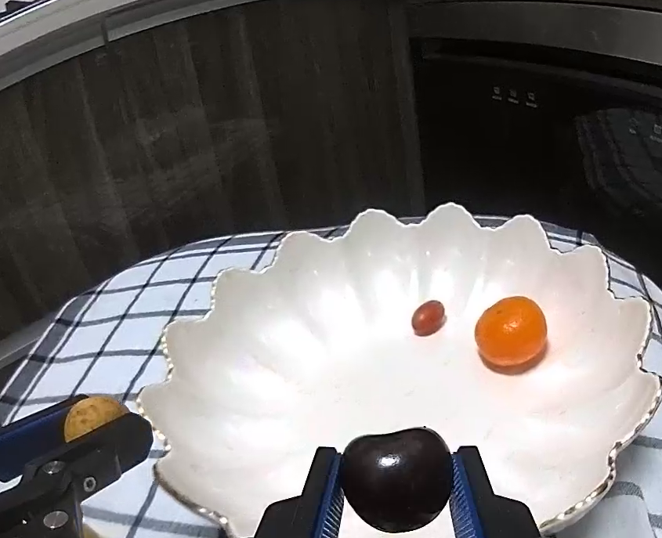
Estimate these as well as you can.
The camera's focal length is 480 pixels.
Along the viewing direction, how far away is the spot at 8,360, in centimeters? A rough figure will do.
58cm

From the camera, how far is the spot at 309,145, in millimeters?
697mm

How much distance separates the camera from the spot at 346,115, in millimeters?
703mm

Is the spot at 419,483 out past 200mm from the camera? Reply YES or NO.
NO

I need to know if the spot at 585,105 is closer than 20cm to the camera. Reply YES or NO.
NO

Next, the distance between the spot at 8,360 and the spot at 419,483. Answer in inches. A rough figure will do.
27in

